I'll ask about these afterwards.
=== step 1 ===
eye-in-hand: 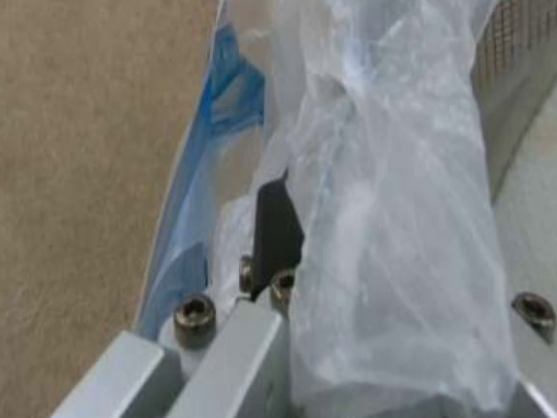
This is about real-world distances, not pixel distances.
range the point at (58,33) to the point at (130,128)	13.6 centimeters
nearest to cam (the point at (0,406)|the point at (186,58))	the point at (0,406)
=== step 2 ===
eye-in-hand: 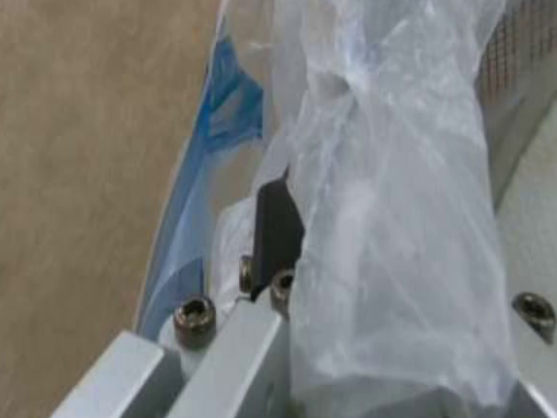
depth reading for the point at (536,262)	16.1 centimeters
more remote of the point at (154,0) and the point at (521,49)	the point at (154,0)
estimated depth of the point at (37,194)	53.8 centimeters
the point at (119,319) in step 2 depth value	49.0 centimeters
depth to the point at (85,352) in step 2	47.3 centimeters
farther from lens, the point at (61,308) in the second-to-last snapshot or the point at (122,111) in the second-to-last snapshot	the point at (122,111) in the second-to-last snapshot
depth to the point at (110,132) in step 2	58.7 centimeters
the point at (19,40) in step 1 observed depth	54.5 centimeters
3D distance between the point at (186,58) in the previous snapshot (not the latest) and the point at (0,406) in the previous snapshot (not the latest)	32.7 centimeters
